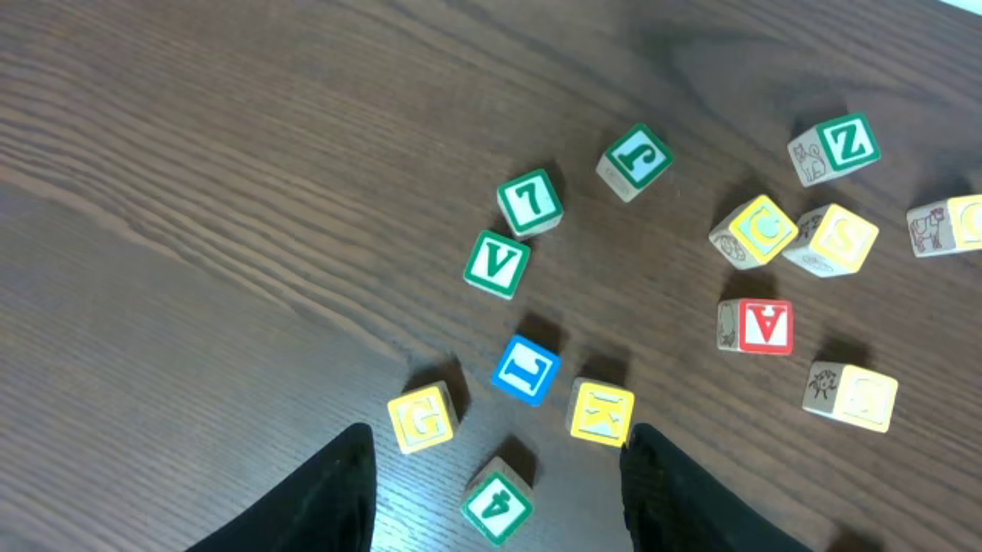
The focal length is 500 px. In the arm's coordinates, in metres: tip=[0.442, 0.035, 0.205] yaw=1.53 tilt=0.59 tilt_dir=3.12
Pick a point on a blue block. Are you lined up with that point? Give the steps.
Blue block: pixel (530, 365)
Where the gripper would land: (494, 381)
Offset right in the image ≈ 0.019 m
Offset up in the image ≈ 0.009 m
Image right, in the arm's axes = (cos(yaw), sin(yaw)) = (cos(1.53), sin(1.53)) = (0.041, 0.999)
Image up, in the arm's axes = (-sin(yaw), cos(yaw)) = (-0.999, 0.041)
Move = offset right × image right + offset up × image up = 0.019 × (0.041, 0.999) + 0.009 × (-0.999, 0.041) = (-0.008, 0.019) m
Goal = tip + move = (0.442, 0.035) + (-0.008, 0.019) = (0.434, 0.054) m
Distance to move = √((-0.008)² + 0.019²) = 0.021 m
Lined up (within 0.02 m)? 0.021 ≥ 0.02, so no
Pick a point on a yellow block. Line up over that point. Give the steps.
Yellow block: pixel (421, 411)
Where the gripper would land: (494, 381)
Offset right in the image ≈ -0.040 m
Offset up in the image ≈ -0.017 m
Image right, in the arm's axes = (cos(yaw), sin(yaw)) = (cos(1.53), sin(1.53)) = (0.041, 0.999)
Image up, in the arm's axes = (-sin(yaw), cos(yaw)) = (-0.999, 0.041)
Move = offset right × image right + offset up × image up = -0.040 × (0.041, 0.999) + (-0.017) × (-0.999, 0.041) = (0.015, -0.041) m
Goal = tip + move = (0.442, 0.035) + (0.015, -0.041) = (0.457, -0.006) m
Distance to move = √(0.015² + (-0.041)²) = 0.044 m
Lined up to begin with (within 0.02 m)? 0.044 ≥ 0.02, so no
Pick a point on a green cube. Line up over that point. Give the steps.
Green cube: pixel (530, 204)
Where the gripper would land: (494, 381)
Offset right in the image ≈ 0.018 m
Offset up in the image ≈ 0.099 m
Image right, in the arm's axes = (cos(yaw), sin(yaw)) = (cos(1.53), sin(1.53)) = (0.041, 0.999)
Image up, in the arm's axes = (-sin(yaw), cos(yaw)) = (-0.999, 0.041)
Move = offset right × image right + offset up × image up = 0.018 × (0.041, 0.999) + 0.099 × (-0.999, 0.041) = (-0.098, 0.022) m
Goal = tip + move = (0.442, 0.035) + (-0.098, 0.022) = (0.344, 0.057) m
Distance to move = √((-0.098)² + 0.022²) = 0.100 m
Lined up to begin with (within 0.02 m)? 0.100 ≥ 0.02, so no
